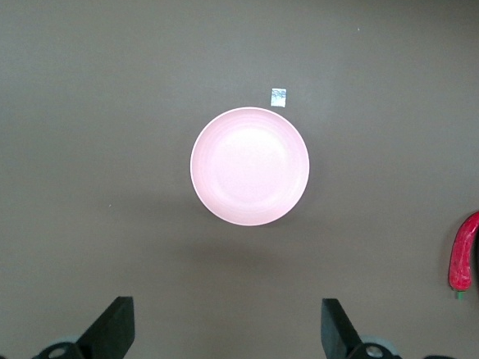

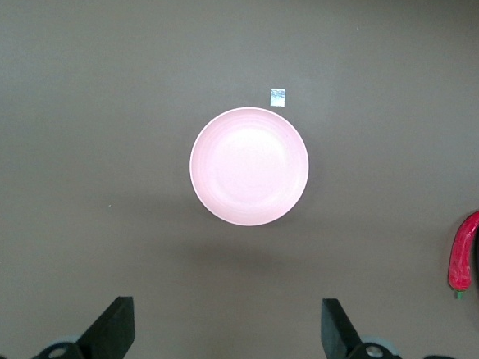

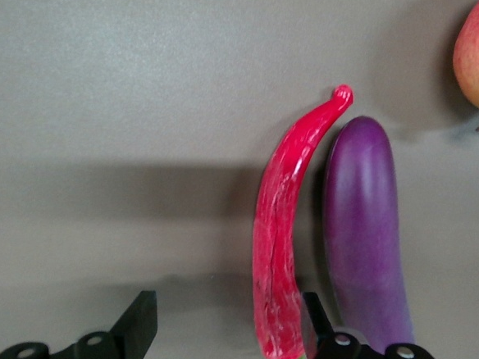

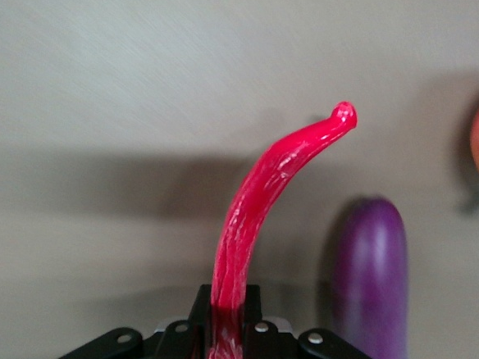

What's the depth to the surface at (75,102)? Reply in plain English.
0.138 m, roughly.
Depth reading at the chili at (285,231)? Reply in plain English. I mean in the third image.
Roughly 0.162 m from the viewpoint.
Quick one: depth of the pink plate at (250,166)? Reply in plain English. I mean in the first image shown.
0.547 m.
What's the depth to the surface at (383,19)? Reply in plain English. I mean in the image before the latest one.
The depth is 0.169 m.
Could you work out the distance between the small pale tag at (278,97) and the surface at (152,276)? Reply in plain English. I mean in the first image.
Around 0.390 m, point to point.
